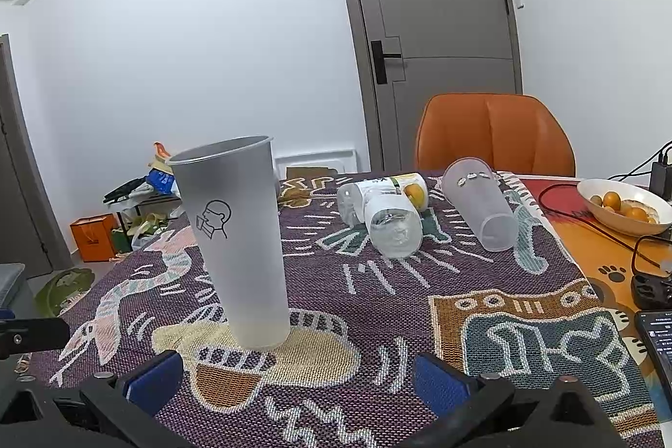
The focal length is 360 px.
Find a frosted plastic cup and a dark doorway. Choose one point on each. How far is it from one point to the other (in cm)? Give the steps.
Frosted plastic cup: at (229, 195), depth: about 25.0 cm
Dark doorway: at (2, 166), depth: about 215.9 cm
Difference in the image plane: about 246.4 cm
Depth difference = 215.9 - 25.0 = 190.9 cm
Distance = sqrt(difference in the image plane^2 + depth difference^2) = sqrt(246.4^2 + 190.9^2) = 311.7 cm
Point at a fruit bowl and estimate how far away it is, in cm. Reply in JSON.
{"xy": [589, 188], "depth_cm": 46.8}
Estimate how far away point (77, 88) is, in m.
1.969
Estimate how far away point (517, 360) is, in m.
0.251
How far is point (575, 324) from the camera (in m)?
0.257
